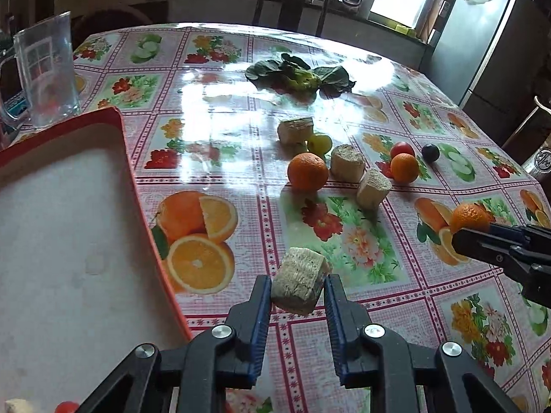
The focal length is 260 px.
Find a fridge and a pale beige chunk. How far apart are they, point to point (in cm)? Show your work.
Fridge: at (482, 49), depth ≈ 96.1 cm
Pale beige chunk: at (299, 284), depth ≈ 11.2 cm
Gap across the image ≈ 144.8 cm
Depth gap = 96.1 − 11.2 = 84.9 cm
Total distance = √(gap across the image² + depth gap²) = √(144.8² + 84.9²) = 167.9 cm
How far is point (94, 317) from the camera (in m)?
0.118
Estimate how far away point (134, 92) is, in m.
0.285
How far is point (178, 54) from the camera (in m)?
0.342
